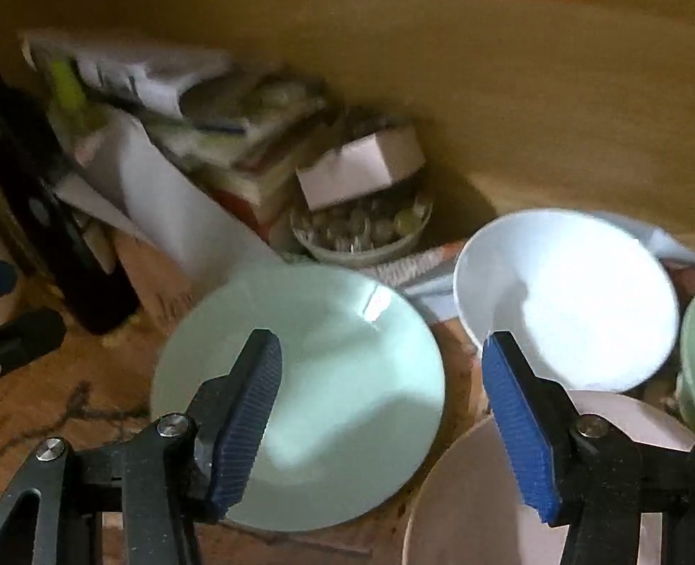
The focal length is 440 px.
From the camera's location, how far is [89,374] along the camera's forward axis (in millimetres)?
293

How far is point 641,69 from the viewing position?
0.667 ft

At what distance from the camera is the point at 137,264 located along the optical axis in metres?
0.305

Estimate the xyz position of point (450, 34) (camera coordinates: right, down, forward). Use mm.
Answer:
(68, -165, 253)

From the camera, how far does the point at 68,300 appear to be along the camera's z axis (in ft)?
0.986

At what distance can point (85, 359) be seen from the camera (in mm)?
304

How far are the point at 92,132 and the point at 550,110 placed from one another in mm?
327

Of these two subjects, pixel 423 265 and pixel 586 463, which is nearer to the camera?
pixel 586 463

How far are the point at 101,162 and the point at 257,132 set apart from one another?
119 millimetres

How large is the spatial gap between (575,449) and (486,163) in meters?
0.280

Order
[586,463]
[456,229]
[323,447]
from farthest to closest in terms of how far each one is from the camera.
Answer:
[456,229] → [323,447] → [586,463]

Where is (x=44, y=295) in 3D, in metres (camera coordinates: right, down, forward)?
(-0.284, 0.020, 0.337)

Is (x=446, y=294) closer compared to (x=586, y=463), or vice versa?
(x=586, y=463)

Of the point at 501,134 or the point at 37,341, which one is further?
the point at 501,134

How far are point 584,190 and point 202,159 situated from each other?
0.901ft

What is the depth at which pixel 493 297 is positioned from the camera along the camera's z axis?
0.921ft

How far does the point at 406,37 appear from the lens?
270 millimetres

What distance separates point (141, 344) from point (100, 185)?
0.122m

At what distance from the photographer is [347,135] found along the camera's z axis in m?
0.284

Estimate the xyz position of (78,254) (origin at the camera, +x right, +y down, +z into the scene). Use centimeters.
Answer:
(-20.4, -1.6, 28.5)

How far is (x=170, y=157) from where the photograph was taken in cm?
27.7

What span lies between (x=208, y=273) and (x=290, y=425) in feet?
0.411

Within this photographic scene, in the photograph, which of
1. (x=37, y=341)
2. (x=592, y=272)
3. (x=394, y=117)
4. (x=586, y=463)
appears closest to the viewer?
(x=586, y=463)
